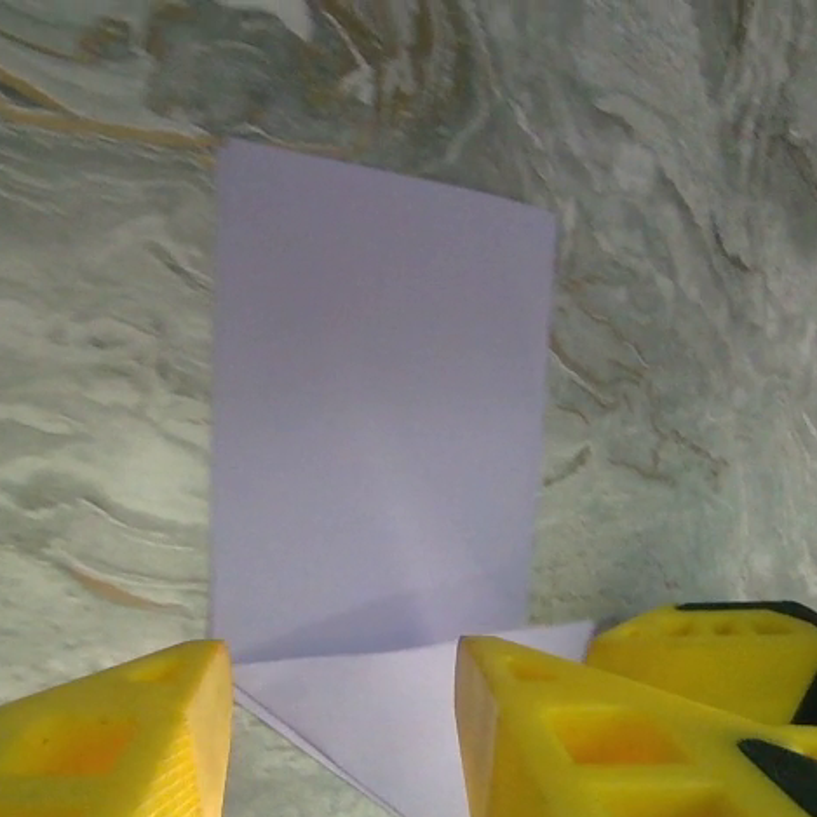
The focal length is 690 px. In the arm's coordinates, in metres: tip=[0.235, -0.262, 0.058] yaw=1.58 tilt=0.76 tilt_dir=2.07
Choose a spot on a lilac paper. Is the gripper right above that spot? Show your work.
Lilac paper: pixel (375, 403)
Where the gripper would land: (185, 584)
Error right in the image ≈ 0.046 m
Error up in the image ≈ 0.032 m
Image right, in the arm's axes = (cos(yaw), sin(yaw)) = (cos(1.58), sin(1.58)) = (-0.009, 1.000)
Image up, in the arm's axes = (-sin(yaw), cos(yaw)) = (-1.000, -0.009)
Move = error right × image right + error up × image up = 0.046 × (-0.009, 1.000) + 0.032 × (-1.000, -0.009) = (-0.032, 0.046) m
Target = tip + move = (0.235, -0.262) + (-0.032, 0.046) = (0.203, -0.216) m
Length of the move = √((-0.032)² + 0.046²) = 0.056 m
Lined up (within 0.02 m)? 0.056 ≥ 0.02, so no
